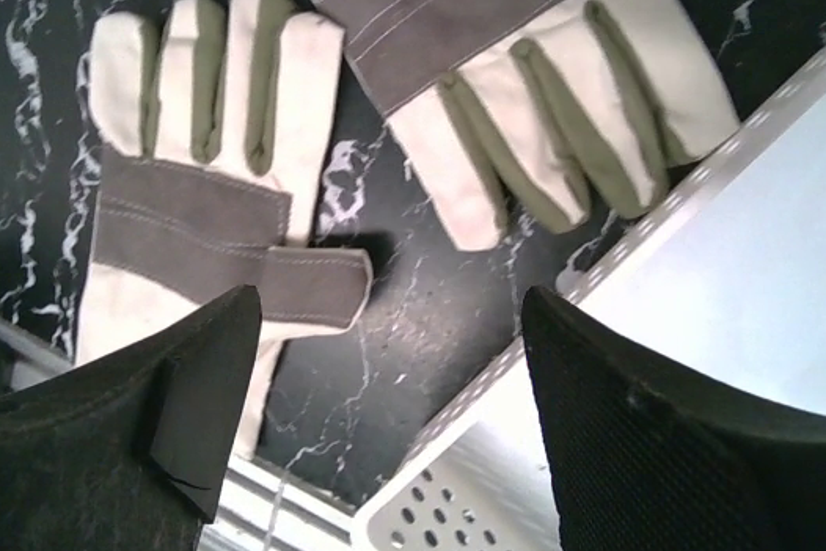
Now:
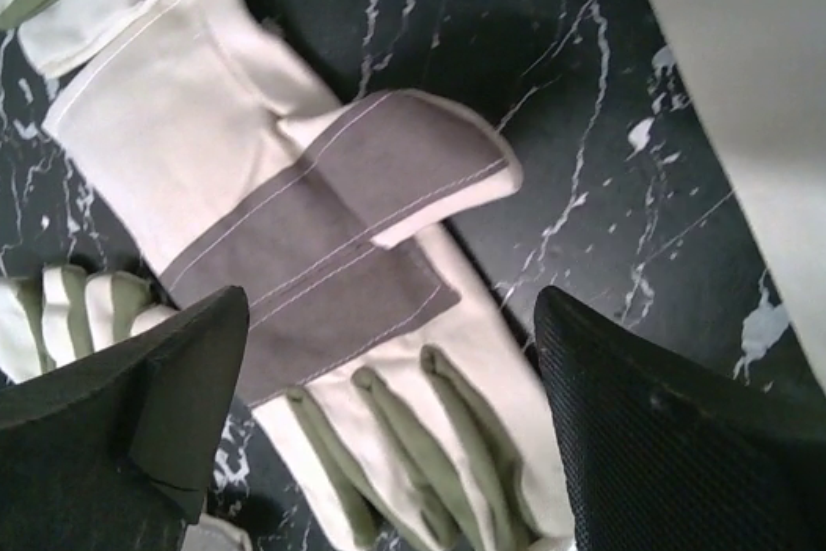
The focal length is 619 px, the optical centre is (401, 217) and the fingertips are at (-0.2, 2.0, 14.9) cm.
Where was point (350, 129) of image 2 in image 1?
out of view
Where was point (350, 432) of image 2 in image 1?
[502, 108]
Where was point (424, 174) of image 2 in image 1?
out of view
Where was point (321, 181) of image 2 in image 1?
out of view
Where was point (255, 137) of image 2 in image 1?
out of view
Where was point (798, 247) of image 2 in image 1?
out of view
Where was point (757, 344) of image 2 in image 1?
out of view
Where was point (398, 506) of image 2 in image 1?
[541, 177]
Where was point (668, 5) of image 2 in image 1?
out of view
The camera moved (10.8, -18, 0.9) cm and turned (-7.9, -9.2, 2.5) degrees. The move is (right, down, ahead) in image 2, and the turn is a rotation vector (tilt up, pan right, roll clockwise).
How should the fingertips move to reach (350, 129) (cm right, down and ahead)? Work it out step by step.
In image 1: out of view, so can't triangulate
Depth: about 18.8 cm
Right of the camera = (x - centre x) * depth / focal length = (350 - 401) * 18.8 / 619 = -1.5 cm
Down from the camera = (y - centre y) * depth / focal length = (129 - 217) * 18.8 / 619 = -2.7 cm
Offset = (right, down, depth) - fingertips = (-1.5, -2.7, 18.8) - (-0.2, 2.0, 14.9) = (-1.3, -4.7, 3.9) cm
If I closed now, would that point be between the fingertips? no
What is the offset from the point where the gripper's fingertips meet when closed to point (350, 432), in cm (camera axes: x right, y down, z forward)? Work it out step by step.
In image 1: (502, 108)
Lens distortion: small
Corrected for the turn = (502, 108) rotated by (7.9, 9.2, -2.5) degrees = (606, 4)
Shift in y = 4 - 432 = -428 px
Pixels from centre = 4 - 217 = -213 px
Depth = (focal length * move down - pixels from centre * move ahead) / shift = (619 * (-18) - (-213) * 0.9) / (-428) = (-11142 - (-191.7)) / (-428) = -10950.3 / (-428) = 25.6 cm
Right of the camera = (x - centre x) * depth / focal length = (350 - 401) * 25.6 / 619 = -2.1 cm
Down from the camera = (y - centre y) * depth / focal length = (432 - 217) * 25.6 / 619 = 8.9 cm
Offset = (right, down, depth) - fingertips = (-2.1, 8.9, 25.6) - (-0.2, 2.0, 14.9) = (-1.9, 6.9, 10.7) cm
If I closed now, would that point be between the fingertips? no
